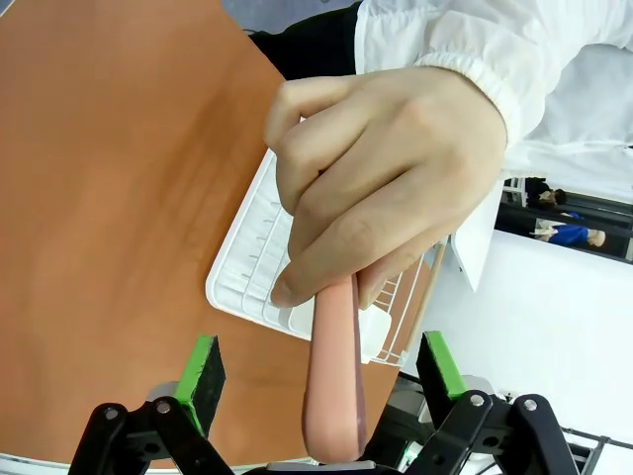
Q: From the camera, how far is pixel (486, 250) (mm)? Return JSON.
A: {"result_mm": 1476}
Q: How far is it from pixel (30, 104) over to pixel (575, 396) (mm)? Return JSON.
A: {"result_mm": 1826}
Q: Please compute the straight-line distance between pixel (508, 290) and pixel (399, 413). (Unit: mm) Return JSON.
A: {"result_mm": 1054}
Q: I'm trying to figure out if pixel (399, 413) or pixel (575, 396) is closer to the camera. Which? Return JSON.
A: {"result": "pixel (575, 396)"}
